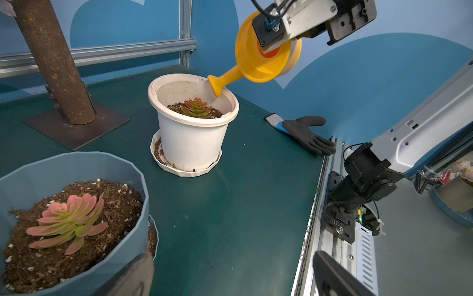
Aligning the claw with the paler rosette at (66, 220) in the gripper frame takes 17 cm to the left and 4 cm down.
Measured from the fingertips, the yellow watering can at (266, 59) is 27 cm away.
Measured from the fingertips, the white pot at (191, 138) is 23 cm away.
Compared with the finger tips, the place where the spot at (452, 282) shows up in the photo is lower.
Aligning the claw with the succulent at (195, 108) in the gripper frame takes 7 cm to the left and 3 cm up.
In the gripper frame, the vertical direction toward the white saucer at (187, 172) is down.
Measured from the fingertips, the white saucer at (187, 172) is 27 cm away.
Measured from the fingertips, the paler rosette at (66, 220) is 18 cm away.
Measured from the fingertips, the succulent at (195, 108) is 27 cm away.
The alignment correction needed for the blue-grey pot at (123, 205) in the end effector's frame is 14 cm to the left and 5 cm down.
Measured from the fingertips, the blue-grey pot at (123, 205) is 18 cm away.
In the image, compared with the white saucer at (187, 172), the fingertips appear lower.
